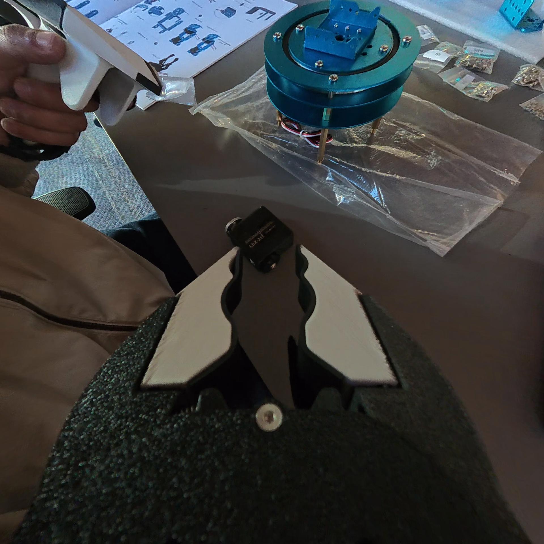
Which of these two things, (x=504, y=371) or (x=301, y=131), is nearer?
(x=504, y=371)

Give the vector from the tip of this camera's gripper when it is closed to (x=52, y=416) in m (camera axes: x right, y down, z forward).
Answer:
(-0.149, 0.114, 0.004)

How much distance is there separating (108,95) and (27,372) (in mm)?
228

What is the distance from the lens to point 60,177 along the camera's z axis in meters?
1.273

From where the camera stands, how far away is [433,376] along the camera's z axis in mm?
64

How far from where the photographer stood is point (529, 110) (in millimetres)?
238

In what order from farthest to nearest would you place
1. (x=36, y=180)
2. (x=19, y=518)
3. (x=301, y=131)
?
1. (x=36, y=180)
2. (x=301, y=131)
3. (x=19, y=518)

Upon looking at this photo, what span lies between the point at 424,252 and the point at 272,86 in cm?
19.2

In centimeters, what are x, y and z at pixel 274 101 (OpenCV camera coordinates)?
(0.2, -14.8, 19.9)

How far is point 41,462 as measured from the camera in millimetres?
145

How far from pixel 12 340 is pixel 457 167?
39.6cm

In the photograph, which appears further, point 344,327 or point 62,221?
point 62,221

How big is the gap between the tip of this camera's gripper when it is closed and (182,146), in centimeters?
18.8

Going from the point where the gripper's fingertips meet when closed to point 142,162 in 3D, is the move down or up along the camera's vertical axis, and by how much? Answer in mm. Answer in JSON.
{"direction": "up", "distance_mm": 104}

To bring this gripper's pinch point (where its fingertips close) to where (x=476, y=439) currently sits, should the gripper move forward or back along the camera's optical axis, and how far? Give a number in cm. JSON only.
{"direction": "back", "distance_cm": 10.1}

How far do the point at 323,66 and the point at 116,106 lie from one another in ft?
0.575

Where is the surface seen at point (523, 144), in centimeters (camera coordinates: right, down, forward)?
(24.6, -12.5, 22.3)

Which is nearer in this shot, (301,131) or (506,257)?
(506,257)

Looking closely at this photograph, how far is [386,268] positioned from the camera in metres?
0.189

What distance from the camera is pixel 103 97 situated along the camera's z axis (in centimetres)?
20.0

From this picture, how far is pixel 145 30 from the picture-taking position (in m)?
0.334

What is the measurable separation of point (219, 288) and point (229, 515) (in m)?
0.069

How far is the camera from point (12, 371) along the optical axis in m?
0.154

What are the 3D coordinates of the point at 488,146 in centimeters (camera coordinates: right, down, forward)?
(21.4, -12.4, 22.5)

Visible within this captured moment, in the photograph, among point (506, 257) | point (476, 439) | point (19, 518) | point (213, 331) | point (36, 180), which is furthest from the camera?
point (36, 180)

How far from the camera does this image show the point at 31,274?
0.624 feet

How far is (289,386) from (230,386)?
4.5 centimetres
